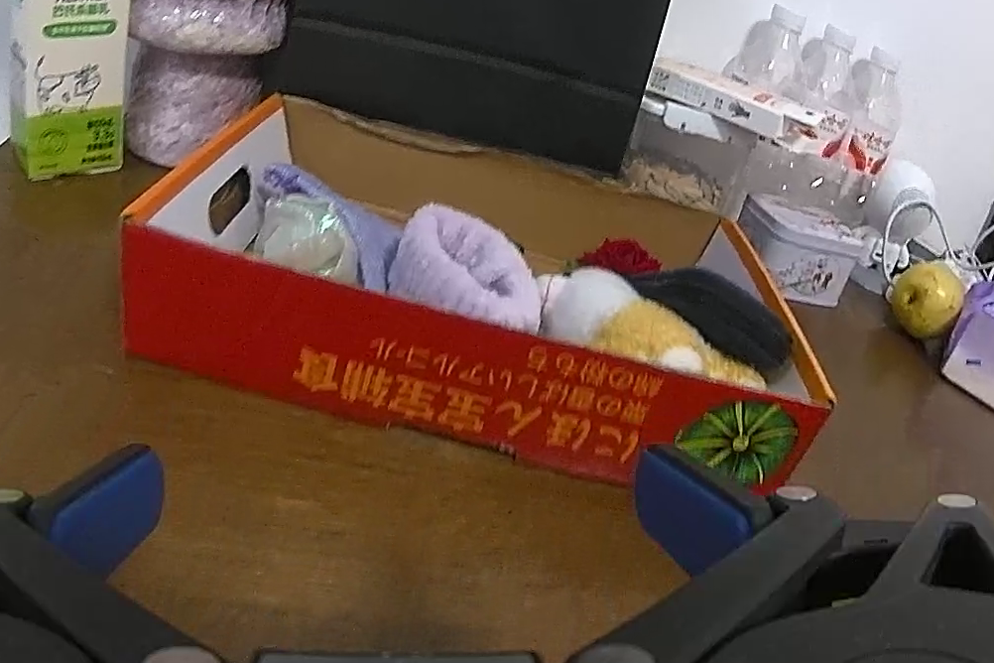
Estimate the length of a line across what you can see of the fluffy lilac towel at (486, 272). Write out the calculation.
Physical size: about 7.3 cm
Endpoints: (399, 243), (538, 289)
Size in the image = sqrt((538 - 399)^2 + (289 - 243)^2) = 146 px
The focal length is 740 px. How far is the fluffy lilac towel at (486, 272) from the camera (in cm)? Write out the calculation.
Distance from the camera = focal length * physical size / size in the image = 740 * 7.3 / 146 = 37.0 cm
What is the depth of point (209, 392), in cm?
32.3
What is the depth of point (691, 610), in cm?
6.8
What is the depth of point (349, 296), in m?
0.293
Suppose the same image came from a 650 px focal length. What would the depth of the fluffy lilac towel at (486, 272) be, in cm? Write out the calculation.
Distance from the camera = focal length * physical size / size in the image = 650 * 7.3 / 146 = 32.5 cm
